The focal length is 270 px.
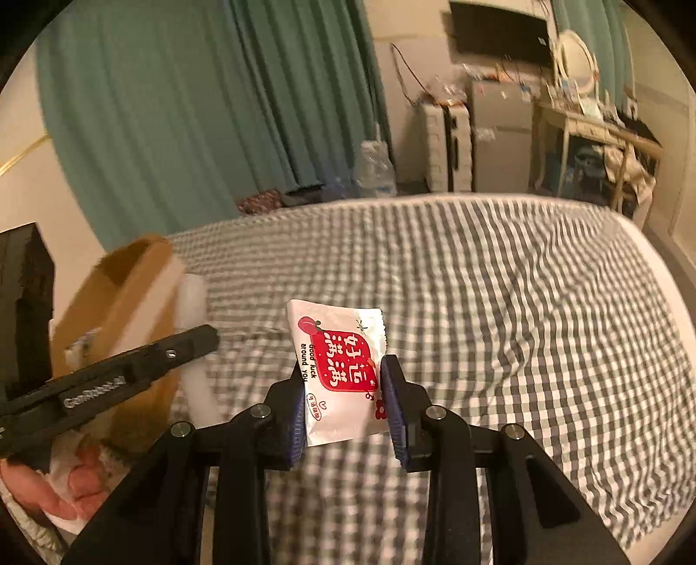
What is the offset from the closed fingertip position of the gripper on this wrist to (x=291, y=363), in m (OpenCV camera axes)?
(-0.067, 0.050, 0.174)

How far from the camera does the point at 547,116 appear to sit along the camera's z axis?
109.3 cm

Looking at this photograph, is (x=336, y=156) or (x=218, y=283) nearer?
(x=218, y=283)

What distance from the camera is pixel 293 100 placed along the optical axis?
1.608 m

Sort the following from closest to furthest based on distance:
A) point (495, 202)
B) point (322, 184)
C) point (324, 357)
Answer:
point (324, 357)
point (495, 202)
point (322, 184)

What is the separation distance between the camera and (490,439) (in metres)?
0.065

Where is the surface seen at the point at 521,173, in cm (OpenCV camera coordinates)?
(110.2, -74.5, 132.0)

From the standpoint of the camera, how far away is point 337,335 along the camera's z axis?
117 millimetres

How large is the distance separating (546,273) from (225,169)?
165.9cm

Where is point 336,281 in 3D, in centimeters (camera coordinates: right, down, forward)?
(-1.6, -1.3, 37.5)

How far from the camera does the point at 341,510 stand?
7.05 inches

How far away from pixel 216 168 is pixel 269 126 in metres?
0.763

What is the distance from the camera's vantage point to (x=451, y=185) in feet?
4.906

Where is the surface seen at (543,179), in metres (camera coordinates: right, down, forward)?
(1.441, -0.816, 1.457)

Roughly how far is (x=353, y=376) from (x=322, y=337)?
0.069 ft

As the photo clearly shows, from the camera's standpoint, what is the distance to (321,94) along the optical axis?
5.120 ft

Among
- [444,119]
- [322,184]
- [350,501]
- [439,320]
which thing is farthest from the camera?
[322,184]

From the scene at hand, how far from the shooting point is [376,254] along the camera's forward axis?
0.394 m

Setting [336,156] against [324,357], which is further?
[336,156]

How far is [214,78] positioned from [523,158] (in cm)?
196.8

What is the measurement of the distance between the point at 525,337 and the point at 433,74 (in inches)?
72.62

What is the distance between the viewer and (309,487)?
0.198m

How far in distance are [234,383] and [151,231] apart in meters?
0.963

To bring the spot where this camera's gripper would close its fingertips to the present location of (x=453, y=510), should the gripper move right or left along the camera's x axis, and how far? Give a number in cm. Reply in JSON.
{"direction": "right", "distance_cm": 2.2}

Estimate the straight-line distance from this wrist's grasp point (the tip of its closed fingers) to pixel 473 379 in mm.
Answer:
178

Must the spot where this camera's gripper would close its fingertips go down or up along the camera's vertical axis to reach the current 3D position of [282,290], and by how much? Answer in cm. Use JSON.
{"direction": "up", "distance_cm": 3.7}

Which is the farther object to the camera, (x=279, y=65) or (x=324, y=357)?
(x=279, y=65)
